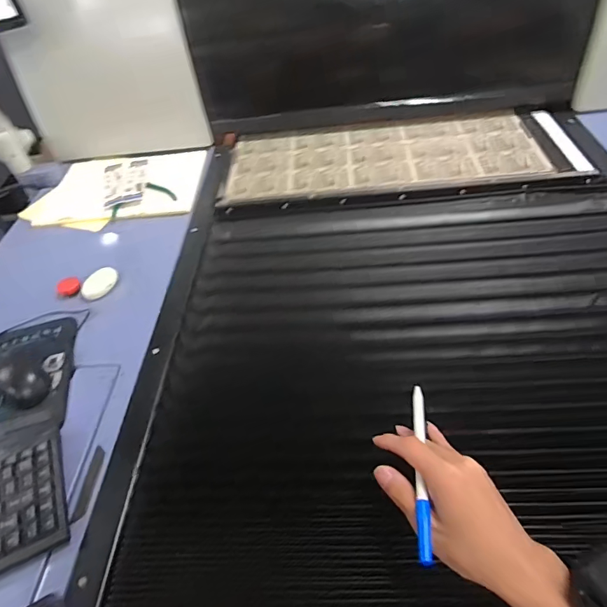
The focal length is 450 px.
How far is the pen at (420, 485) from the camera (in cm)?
39.5
